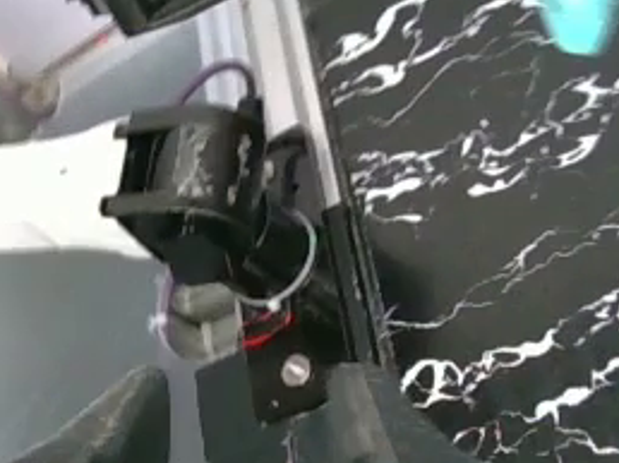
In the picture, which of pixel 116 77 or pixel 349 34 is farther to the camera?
pixel 116 77

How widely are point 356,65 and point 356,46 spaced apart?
0.054 feet

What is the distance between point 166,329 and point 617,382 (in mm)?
305

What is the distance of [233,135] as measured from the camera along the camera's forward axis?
500mm

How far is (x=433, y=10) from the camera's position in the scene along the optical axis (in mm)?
627

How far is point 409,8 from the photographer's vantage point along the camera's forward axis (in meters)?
0.64

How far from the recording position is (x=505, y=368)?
491 millimetres

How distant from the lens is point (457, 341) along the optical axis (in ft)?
1.69

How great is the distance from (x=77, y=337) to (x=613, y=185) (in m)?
0.39

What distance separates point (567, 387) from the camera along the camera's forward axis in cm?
46.9

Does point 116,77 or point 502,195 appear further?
point 116,77

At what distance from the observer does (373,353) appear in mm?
534

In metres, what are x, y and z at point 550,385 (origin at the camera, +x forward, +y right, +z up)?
(0.474, 0.122, -0.078)

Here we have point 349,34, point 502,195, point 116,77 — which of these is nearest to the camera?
point 502,195

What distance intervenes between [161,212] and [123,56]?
36.5 centimetres

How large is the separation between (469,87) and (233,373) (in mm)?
229

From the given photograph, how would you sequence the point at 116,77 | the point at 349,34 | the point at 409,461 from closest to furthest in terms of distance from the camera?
the point at 409,461
the point at 349,34
the point at 116,77

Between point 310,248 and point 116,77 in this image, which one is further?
point 116,77

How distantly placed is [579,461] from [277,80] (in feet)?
1.15

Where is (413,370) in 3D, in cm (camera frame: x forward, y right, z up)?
(52.0, 5.8, -7.7)

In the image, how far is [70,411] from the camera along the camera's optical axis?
0.12m

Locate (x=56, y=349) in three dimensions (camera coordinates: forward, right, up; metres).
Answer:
(0.694, -0.187, -0.087)

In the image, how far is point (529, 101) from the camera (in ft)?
1.82
